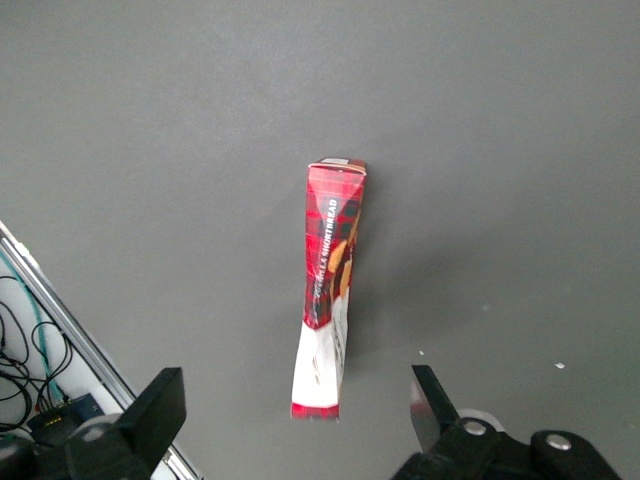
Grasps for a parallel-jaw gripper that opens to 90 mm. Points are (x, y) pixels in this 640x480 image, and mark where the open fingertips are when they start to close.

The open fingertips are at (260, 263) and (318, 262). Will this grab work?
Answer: No

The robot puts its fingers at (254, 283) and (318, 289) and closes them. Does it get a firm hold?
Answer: No

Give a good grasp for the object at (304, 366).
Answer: [[293, 292], [345, 297]]

